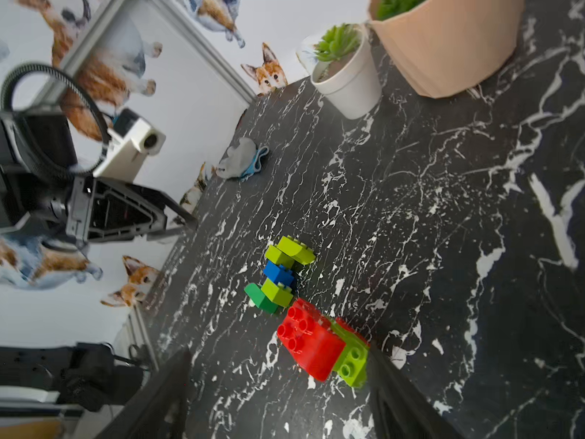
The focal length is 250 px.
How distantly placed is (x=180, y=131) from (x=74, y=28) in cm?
32.4

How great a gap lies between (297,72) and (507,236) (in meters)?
0.611

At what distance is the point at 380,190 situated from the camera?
0.329 meters

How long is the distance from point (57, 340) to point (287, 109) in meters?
0.878

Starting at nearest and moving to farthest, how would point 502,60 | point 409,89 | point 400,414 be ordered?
point 400,414 < point 502,60 < point 409,89

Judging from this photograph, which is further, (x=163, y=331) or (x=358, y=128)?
(x=163, y=331)

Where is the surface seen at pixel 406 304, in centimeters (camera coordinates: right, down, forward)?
(11.1, 7.8, 24.7)

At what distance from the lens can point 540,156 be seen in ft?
0.760

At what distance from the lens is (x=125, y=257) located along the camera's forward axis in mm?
715

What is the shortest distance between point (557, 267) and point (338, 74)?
31.2 centimetres

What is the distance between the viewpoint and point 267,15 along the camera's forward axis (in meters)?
0.573

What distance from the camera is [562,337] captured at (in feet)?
0.577

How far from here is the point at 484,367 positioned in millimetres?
193

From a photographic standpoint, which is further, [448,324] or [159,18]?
[159,18]

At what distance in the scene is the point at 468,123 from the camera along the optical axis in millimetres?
291

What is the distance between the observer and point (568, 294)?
183 millimetres

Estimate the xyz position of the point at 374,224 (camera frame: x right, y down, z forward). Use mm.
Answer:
(101, 6, 312)

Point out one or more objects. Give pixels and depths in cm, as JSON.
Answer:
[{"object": "lime brick", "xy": [350, 361], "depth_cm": 21.2}]
